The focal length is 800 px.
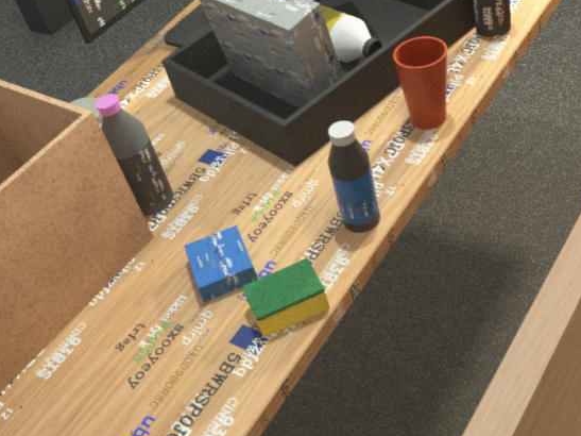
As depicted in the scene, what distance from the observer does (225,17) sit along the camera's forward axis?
1183 millimetres

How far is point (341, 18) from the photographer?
124.0cm

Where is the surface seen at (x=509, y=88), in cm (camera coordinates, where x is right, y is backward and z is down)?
(59.2, -218.3, -35.0)

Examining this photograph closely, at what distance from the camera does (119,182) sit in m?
1.01

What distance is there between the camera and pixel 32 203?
91.1 cm

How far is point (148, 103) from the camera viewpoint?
1.32 m

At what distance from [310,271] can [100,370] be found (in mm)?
276

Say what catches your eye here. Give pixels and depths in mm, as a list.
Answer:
- sponge (286, 297): 918 mm
- box (220, 263): 992 mm
- bottle (353, 179): 950 mm

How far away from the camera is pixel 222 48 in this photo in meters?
1.28

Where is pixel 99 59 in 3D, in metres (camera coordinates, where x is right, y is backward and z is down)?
(-0.669, -2.781, -0.556)

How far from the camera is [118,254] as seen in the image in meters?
1.05

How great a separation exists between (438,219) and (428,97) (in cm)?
86.0

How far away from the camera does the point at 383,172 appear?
108.3 centimetres

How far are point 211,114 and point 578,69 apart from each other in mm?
1315
